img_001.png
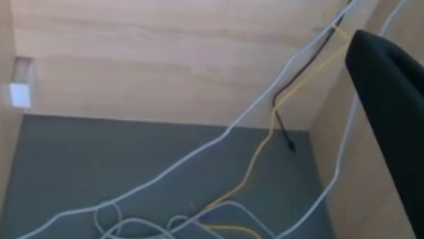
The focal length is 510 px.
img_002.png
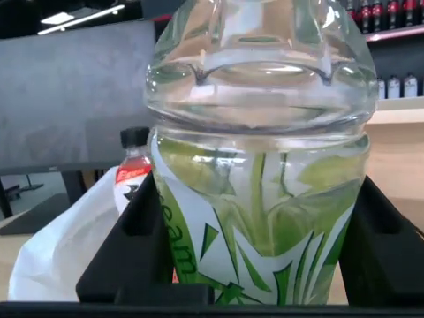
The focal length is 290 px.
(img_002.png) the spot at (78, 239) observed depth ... 31 cm
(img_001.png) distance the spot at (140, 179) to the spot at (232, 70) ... 34 cm
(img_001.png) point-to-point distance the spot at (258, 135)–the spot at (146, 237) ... 40 cm
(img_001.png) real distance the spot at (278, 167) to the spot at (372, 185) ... 26 cm
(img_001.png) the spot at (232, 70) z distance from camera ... 125 cm
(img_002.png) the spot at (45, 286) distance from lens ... 28 cm
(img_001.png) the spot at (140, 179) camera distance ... 127 cm
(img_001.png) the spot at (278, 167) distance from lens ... 137 cm
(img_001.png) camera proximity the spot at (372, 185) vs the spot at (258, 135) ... The spot at (372, 185)
